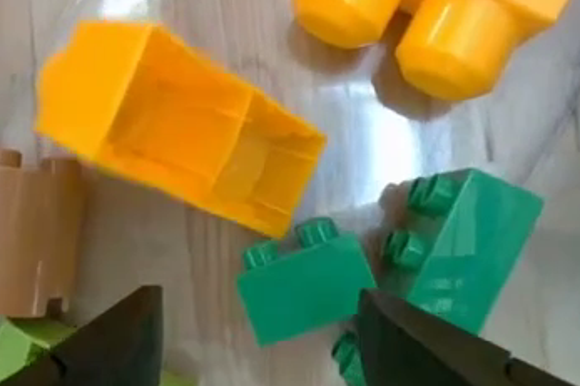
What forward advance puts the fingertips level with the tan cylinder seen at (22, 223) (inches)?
1.7
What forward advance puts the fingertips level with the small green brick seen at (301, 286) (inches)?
1.0
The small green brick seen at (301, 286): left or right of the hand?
right
